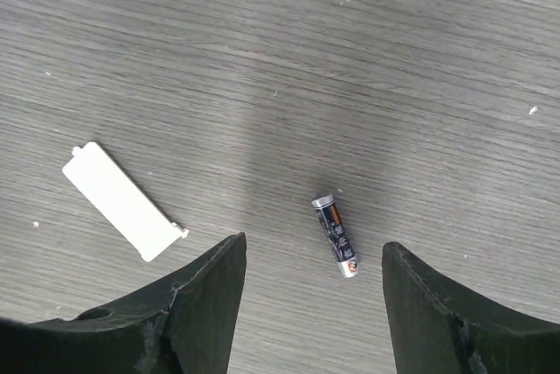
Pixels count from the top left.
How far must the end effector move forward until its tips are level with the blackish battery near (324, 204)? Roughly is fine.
~0.03 m.
